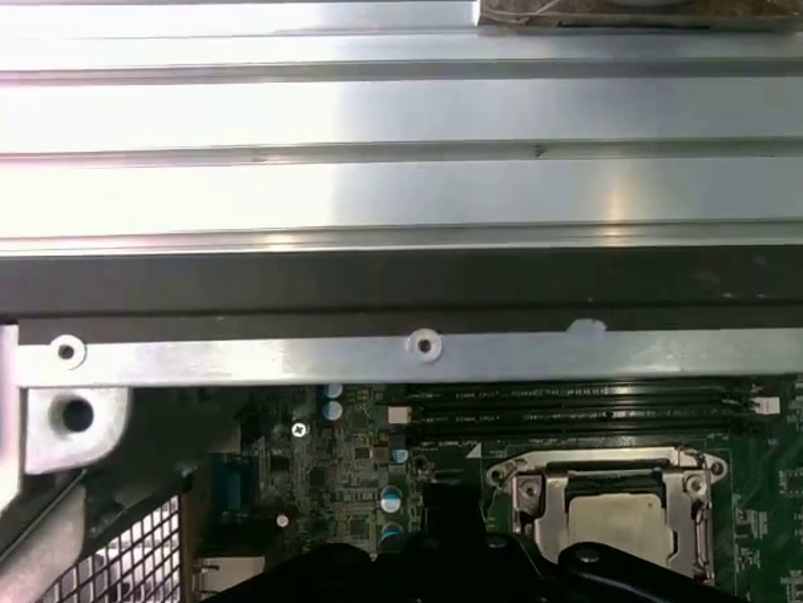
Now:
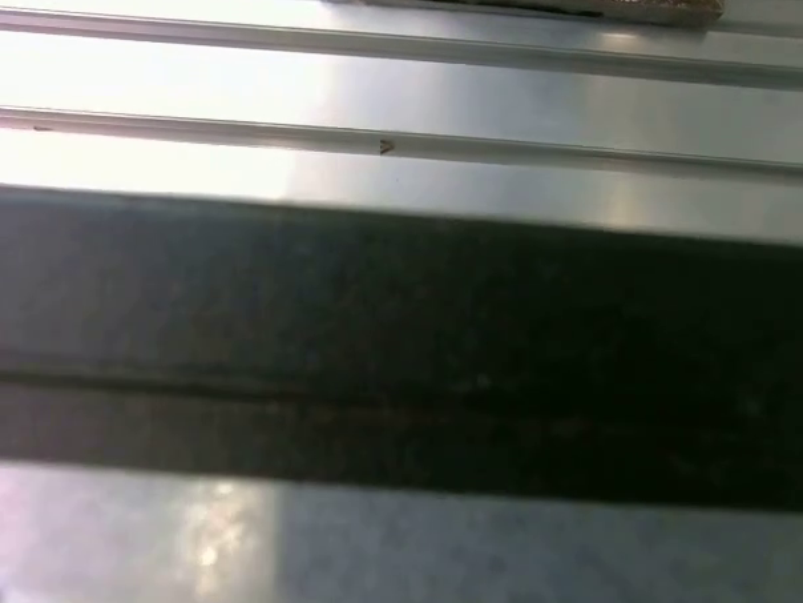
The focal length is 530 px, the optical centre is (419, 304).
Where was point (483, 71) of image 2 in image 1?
[615, 82]
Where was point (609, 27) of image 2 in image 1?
[716, 37]
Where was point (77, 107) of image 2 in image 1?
[293, 140]
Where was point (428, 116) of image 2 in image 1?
[575, 124]
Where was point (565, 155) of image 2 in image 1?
[686, 146]
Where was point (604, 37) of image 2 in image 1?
[710, 46]
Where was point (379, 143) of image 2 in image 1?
[534, 148]
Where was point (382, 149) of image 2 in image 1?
[537, 153]
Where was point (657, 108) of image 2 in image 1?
[757, 101]
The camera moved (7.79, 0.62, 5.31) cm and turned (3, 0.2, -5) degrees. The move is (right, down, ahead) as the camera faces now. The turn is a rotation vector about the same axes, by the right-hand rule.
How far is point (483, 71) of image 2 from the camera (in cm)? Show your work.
Same point in image 1: (615, 82)
Lens distortion: small
With the camera's turn undone = (615, 82) rotated by (-3, -0.2, 5) degrees = (626, 131)
Disparity in x = 626 − 483 = 143 px
Pixels from centre = 626 − 419 = 207 px
Depth = (focal length × move right − pixels from centre × move ahead) ÷ disparity = (530 × 7.79 − 207 × 5.31) ÷ 143 = (4128.7 − 1099.17) ÷ 143 = 3029.53 ÷ 143 = 21.2 cm
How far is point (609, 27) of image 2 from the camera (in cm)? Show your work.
Same point in image 1: (716, 37)
Lens distortion: small
With the camera's turn undone = (716, 37) rotated by (-3, -0.2, 5) degrees = (727, 97)
Disparity in x = 727 − 609 = 118 px
Pixels from centre = 727 − 419 = 308 px
Depth = (focal length × move right − pixels from centre × move ahead) ÷ disparity = (530 × 7.79 − 308 × 5.31) ÷ 118 = (4128.7 − 1635.48) ÷ 118 = 2493.22 ÷ 118 = 21.1 cm
